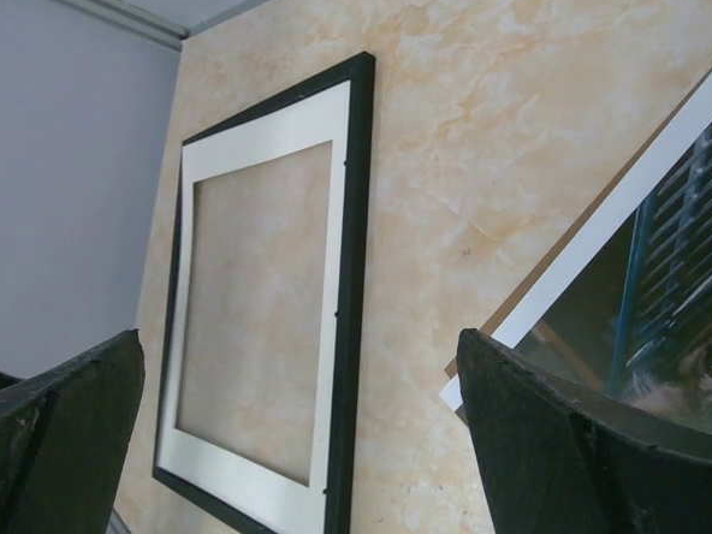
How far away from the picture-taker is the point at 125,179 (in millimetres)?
775

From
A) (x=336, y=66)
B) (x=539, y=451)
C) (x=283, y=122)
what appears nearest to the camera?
(x=539, y=451)

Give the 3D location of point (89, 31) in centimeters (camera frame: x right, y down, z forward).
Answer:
(-38.4, -33.9, 71.6)

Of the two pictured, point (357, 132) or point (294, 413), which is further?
point (294, 413)

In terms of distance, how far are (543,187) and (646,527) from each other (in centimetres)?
28.8

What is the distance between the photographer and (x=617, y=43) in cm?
31.2

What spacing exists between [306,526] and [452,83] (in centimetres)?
38.1

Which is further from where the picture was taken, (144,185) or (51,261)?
(144,185)

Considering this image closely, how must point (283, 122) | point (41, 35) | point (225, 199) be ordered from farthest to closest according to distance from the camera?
point (41, 35) → point (225, 199) → point (283, 122)

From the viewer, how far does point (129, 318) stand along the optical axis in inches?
31.57

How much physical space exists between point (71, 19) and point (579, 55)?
27.09 inches

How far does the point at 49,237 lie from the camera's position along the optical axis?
710 mm

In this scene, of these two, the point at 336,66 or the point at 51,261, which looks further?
the point at 51,261

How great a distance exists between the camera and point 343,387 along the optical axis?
1.385ft

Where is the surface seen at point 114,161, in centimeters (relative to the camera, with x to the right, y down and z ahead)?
(-36.7, -16.0, 76.1)

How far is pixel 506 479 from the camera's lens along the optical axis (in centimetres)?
11.4

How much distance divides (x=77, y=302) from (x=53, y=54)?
35.4 centimetres

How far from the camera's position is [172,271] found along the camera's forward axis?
2.176ft

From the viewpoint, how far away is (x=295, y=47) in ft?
1.79

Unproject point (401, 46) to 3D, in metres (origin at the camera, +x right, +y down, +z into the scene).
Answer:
(0.037, -0.183, 0.435)

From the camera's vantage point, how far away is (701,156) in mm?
274

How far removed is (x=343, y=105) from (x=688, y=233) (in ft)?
0.96

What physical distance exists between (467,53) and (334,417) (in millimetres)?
299
